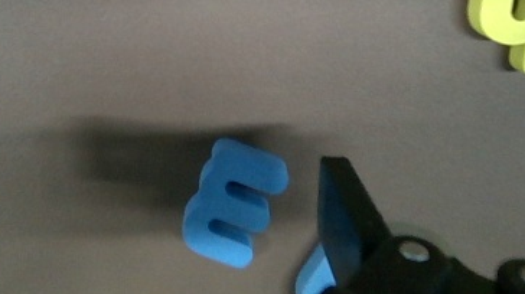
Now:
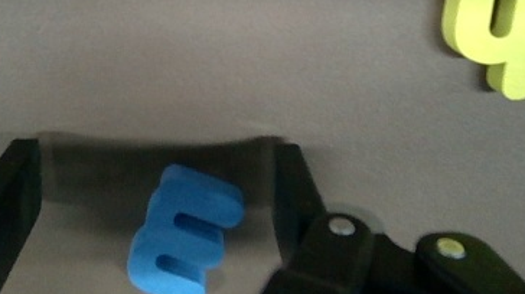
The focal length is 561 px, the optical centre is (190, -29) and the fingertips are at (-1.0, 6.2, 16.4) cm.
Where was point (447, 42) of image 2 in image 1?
[473, 25]
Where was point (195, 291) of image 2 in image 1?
[243, 253]
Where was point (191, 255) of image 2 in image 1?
[239, 220]
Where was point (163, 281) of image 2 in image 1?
[215, 243]
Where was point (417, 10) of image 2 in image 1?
out of view
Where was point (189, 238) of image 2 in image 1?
[239, 204]
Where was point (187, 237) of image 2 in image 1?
[236, 203]
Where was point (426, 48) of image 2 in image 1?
[452, 31]
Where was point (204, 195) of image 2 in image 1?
[251, 165]
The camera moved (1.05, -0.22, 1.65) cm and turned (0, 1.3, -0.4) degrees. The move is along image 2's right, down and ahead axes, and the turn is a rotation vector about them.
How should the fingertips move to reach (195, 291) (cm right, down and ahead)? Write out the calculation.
Same point in image 1: (243, 253)
Lens distortion: small
With the camera's turn undone = (243, 253) rotated by (0, -1.3, 0.4) degrees = (228, 253)
Parallax in y = 253 - 291 = -38 px
Pixels from centre = 253 - (-29) = 282 px
Depth = (focal length * move down - pixels from centre * move ahead) / parallax = (561 * (-0.22) - 282 * 1.65) / (-38) = (-123.42 - 465.3) / (-38) = -588.72 / (-38) = 15.5 cm
Right of the camera = (x - centre x) * depth / focal length = (195 - 190) * 15.5 / 561 = 0.1 cm
Down from the camera = (y - centre y) * depth / focal length = (291 - (-29)) * 15.5 / 561 = 8.8 cm
Offset = (right, down, depth) - fingertips = (0.1, 8.8, 15.5) - (-1.0, 6.2, 16.4) = (1.1, 2.6, -0.9) cm
Would closing now pinch that exact spot? no
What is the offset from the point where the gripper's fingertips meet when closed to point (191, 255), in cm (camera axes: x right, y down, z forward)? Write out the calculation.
Same point in image 1: (239, 220)
Lens distortion: small
With the camera's turn undone = (239, 220) rotated by (0, -1.3, 0.4) degrees = (224, 220)
Parallax in y = 220 - 255 = -35 px
Pixels from centre = 220 - (-29) = 249 px
Depth = (focal length * move down - pixels from centre * move ahead) / parallax = (561 * (-0.22) - 249 * 1.65) / (-35) = (-123.42 - 410.85) / (-35) = -534.27 / (-35) = 15.3 cm
Right of the camera = (x - centre x) * depth / focal length = (191 - 190) * 15.3 / 561 = 0.0 cm
Down from the camera = (y - centre y) * depth / focal length = (255 - (-29)) * 15.3 / 561 = 7.7 cm
Offset = (right, down, depth) - fingertips = (0.0, 7.7, 15.3) - (-1.0, 6.2, 16.4) = (1.0, 1.5, -1.1) cm
Would closing now pinch that exact spot? maybe
